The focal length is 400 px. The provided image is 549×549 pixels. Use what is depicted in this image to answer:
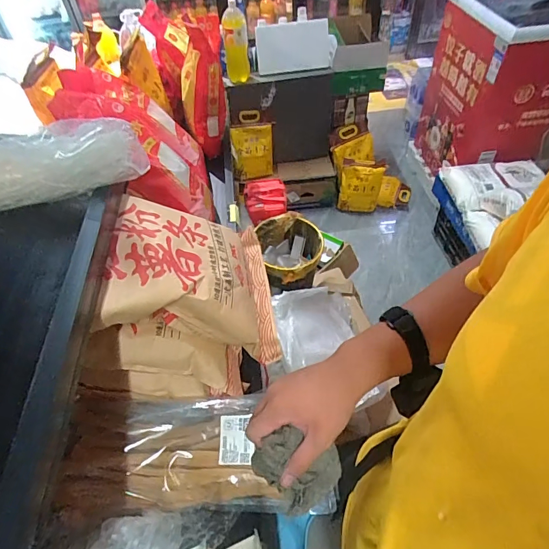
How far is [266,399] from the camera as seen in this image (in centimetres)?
41.5

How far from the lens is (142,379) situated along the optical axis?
0.72 m

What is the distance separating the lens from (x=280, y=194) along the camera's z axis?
173.5cm

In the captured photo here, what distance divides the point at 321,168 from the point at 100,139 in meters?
1.57

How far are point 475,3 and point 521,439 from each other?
171.3 cm

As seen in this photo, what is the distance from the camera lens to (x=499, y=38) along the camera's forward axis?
1466mm

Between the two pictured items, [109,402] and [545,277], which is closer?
[545,277]

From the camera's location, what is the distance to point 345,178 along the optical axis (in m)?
2.01

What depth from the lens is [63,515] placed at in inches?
24.61

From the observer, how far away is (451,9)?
5.503 ft

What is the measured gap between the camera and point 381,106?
103.91 inches

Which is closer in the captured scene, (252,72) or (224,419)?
(224,419)

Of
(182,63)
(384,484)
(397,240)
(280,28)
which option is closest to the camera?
(384,484)

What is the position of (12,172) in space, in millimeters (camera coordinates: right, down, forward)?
(-395, -154, 591)

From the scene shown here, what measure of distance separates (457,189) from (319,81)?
0.75 meters

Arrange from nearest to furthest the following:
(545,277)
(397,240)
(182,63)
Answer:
(545,277), (182,63), (397,240)

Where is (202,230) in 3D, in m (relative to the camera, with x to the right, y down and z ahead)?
(-0.138, -0.085, 0.764)

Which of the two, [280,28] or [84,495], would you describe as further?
[280,28]

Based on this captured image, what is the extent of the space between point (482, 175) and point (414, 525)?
1578 millimetres

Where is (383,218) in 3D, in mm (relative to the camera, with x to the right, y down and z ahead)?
(574, -298, 2123)

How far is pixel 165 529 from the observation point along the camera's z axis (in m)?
0.63

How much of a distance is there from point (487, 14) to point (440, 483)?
1.72 m

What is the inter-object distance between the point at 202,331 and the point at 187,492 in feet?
0.90
